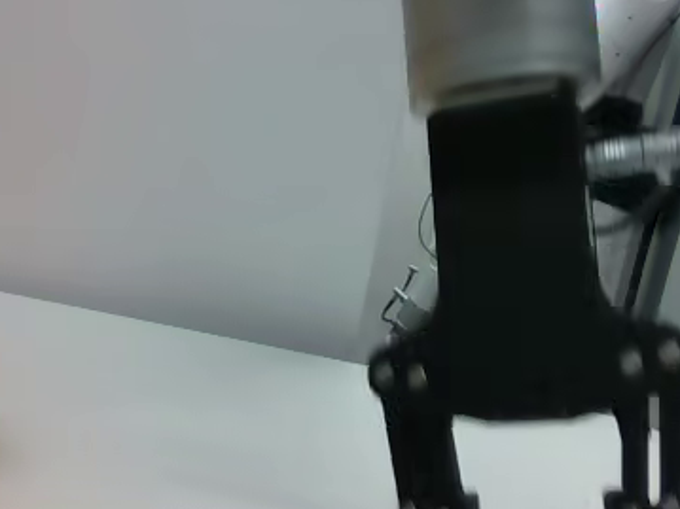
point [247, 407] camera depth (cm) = 64.5
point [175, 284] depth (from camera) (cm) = 80.5
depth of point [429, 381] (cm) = 33.8
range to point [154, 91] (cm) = 77.5
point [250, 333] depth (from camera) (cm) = 81.4
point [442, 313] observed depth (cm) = 33.6
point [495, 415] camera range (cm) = 33.2
